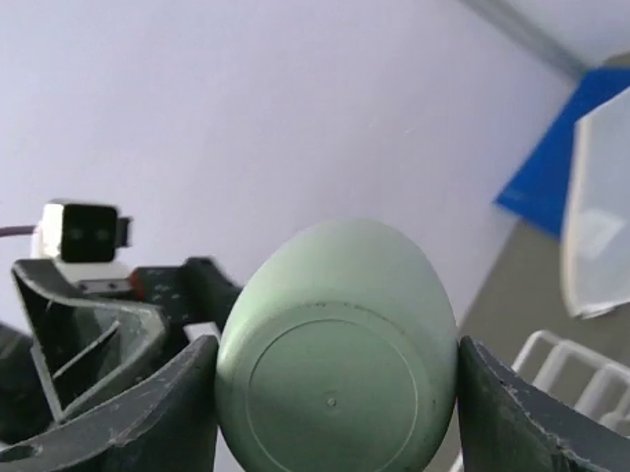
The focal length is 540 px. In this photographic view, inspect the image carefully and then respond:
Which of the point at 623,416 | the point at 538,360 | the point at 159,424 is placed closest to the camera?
the point at 159,424

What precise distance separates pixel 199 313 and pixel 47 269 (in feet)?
0.337

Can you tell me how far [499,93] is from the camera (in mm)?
828

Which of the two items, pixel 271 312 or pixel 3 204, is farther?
pixel 3 204

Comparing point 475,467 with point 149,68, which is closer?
point 475,467

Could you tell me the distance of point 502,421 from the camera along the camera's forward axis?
10.0cm

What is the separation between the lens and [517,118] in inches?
33.02

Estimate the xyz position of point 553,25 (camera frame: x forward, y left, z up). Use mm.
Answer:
(786, -349, 309)

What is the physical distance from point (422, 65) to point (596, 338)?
465 millimetres

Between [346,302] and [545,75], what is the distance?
2.774ft

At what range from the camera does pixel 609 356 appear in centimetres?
51.0

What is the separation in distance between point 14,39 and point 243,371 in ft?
2.457

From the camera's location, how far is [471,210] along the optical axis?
2.786ft

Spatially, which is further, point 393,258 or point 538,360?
point 538,360

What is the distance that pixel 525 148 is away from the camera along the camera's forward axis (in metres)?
0.848

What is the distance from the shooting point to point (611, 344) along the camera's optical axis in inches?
20.40

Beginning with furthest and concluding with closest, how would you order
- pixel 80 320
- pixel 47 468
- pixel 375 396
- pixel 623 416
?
pixel 623 416 > pixel 80 320 > pixel 375 396 > pixel 47 468

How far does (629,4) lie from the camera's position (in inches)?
25.65

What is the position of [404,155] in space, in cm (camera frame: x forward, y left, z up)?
(81.9, -13.5, 12.1)

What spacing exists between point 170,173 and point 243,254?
15.1cm

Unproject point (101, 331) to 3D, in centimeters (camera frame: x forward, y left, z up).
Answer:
(28.5, 11.0, -5.0)

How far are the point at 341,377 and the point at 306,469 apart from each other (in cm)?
2.4

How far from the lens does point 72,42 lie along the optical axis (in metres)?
0.728
